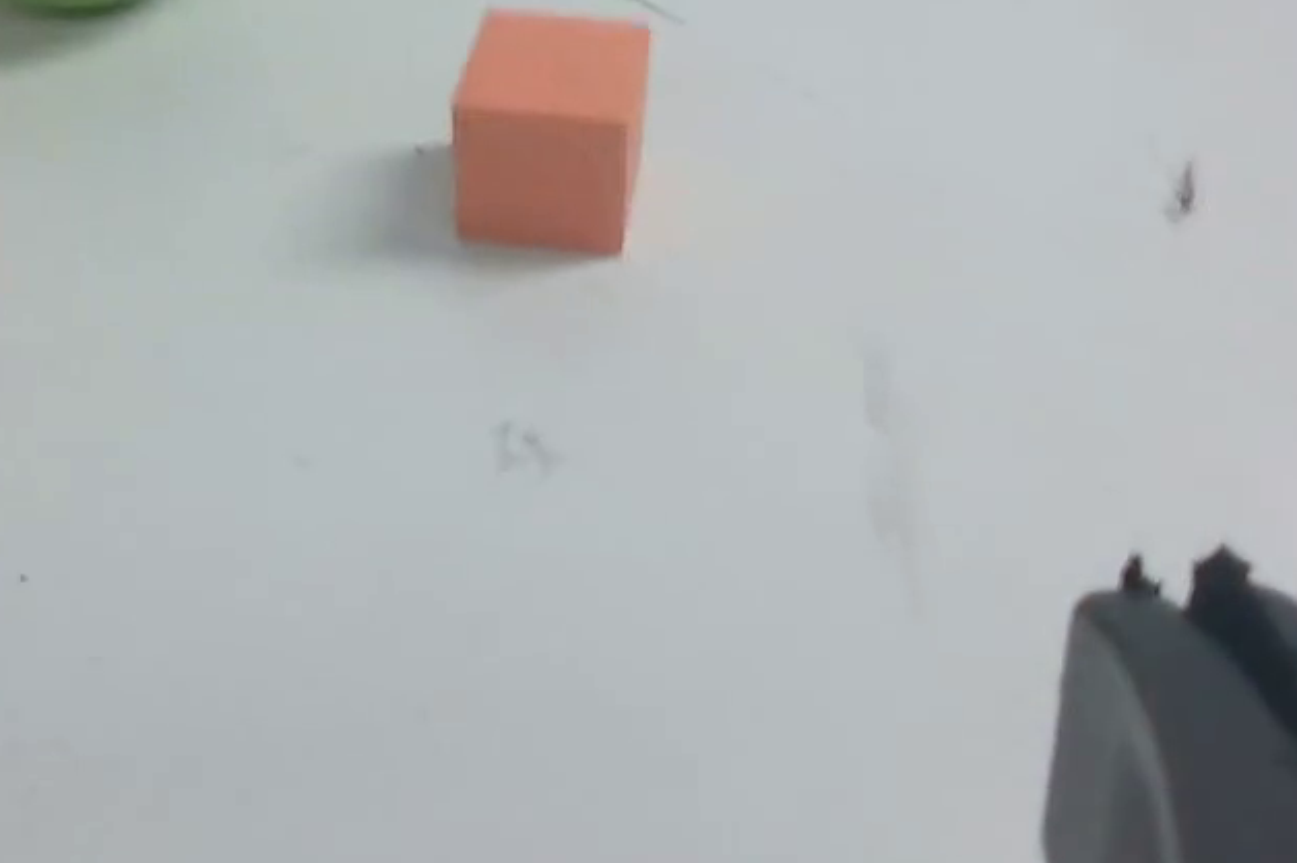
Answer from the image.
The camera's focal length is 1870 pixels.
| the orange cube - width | 0.035 m |
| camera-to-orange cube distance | 0.348 m |
